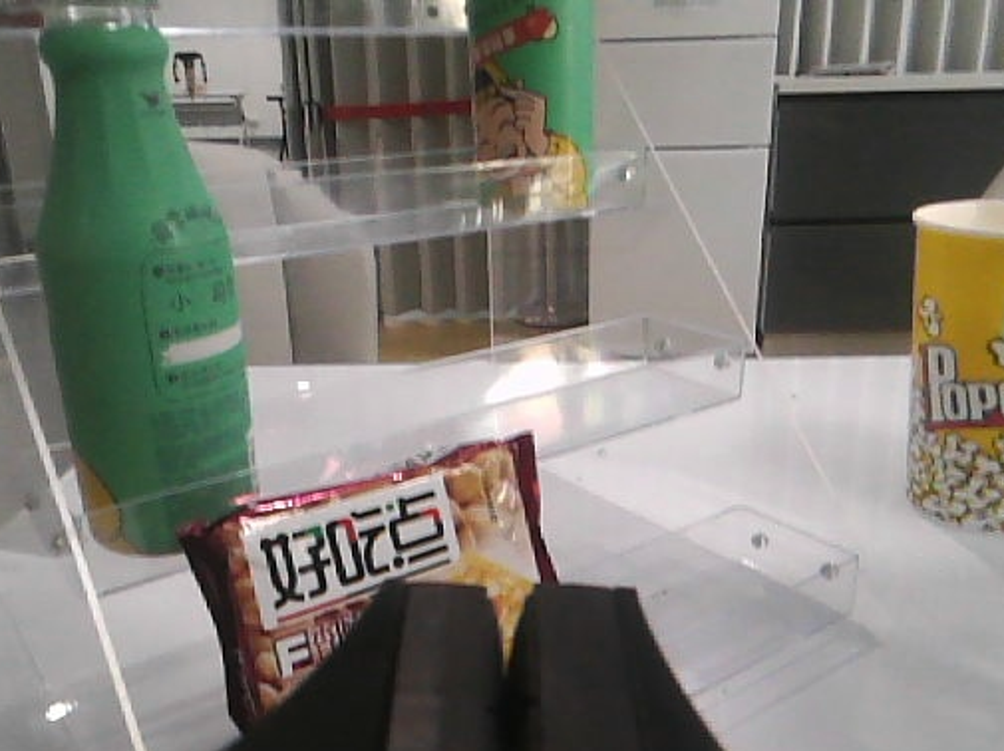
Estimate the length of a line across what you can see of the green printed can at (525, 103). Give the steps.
Real span ≈ 6.1 cm
Edges: (476, 103), (593, 103)
Apparent span = 593 - 476 = 117 px
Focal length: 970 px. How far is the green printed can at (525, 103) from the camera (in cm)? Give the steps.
Depth = focal length × real span / apparent span = 970 × 6.1 / 117 = 50.6 cm
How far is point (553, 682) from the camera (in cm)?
9.2
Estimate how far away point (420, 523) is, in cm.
36.3
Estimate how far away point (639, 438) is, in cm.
75.2
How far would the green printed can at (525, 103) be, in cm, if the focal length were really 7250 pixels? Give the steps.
Depth = focal length × real span / apparent span = 7250 × 6.1 / 117 = 378.0 cm
